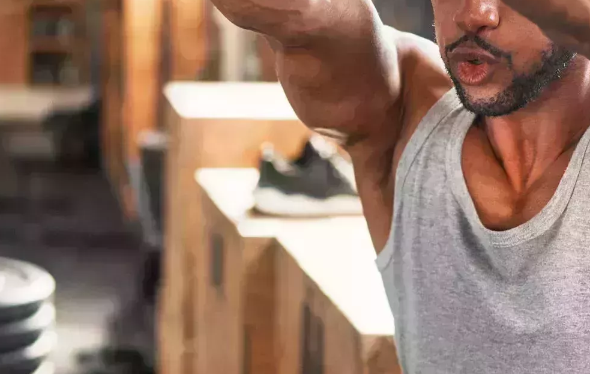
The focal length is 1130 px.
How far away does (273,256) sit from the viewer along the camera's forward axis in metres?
2.10

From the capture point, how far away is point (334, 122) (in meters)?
1.17

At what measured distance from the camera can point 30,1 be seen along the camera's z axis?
10140 millimetres

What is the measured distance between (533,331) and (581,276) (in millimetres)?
67

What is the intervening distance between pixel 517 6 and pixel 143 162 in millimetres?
3951

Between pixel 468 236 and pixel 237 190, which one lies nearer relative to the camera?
pixel 468 236

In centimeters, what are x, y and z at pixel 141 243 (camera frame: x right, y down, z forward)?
(-71, 26, 525)

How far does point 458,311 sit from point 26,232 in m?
4.91

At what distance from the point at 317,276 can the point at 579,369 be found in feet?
2.53

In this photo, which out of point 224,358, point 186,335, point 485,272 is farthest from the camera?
point 186,335

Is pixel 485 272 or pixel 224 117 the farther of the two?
pixel 224 117

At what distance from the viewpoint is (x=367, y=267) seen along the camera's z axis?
181 centimetres

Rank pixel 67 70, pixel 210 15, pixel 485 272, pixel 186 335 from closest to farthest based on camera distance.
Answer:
pixel 485 272 < pixel 186 335 < pixel 210 15 < pixel 67 70

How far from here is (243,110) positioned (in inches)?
110

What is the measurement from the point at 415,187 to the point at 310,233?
97 cm

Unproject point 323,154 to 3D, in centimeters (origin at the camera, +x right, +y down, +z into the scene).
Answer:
(6, -7, 234)

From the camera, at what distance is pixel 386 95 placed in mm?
1186

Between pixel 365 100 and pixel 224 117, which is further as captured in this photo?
pixel 224 117

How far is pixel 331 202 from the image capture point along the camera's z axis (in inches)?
88.7

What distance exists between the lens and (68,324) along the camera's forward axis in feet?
14.0

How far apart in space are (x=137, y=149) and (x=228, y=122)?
2.99 metres

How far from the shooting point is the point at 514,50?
1.02 meters

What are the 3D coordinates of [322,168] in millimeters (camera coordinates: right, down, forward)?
(55, -37, 2288)
